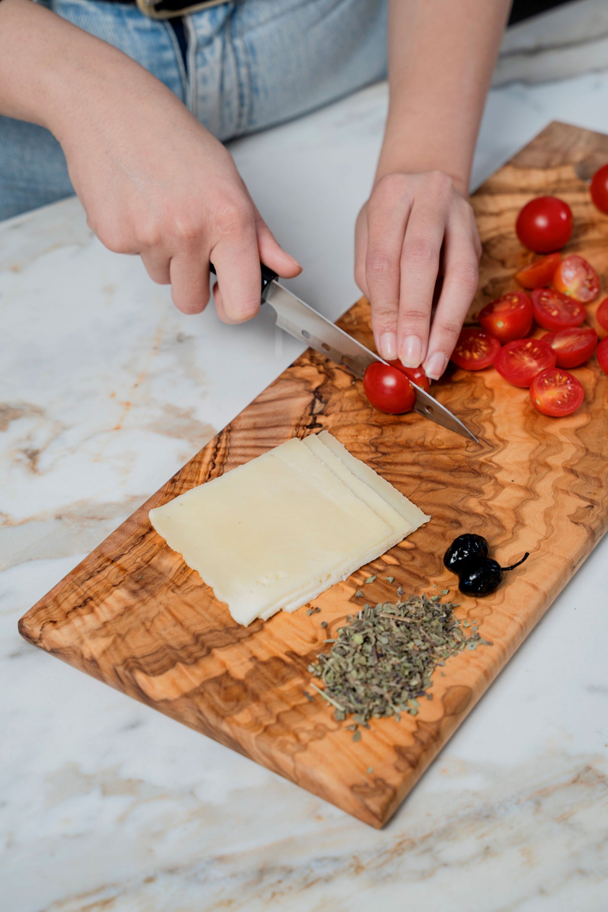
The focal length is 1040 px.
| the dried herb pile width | 6.2 centimeters. |
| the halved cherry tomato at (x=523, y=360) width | 2.6 centimeters. |
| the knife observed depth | 60.3 centimeters. |
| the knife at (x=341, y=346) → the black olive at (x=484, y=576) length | 17.1 centimeters. |
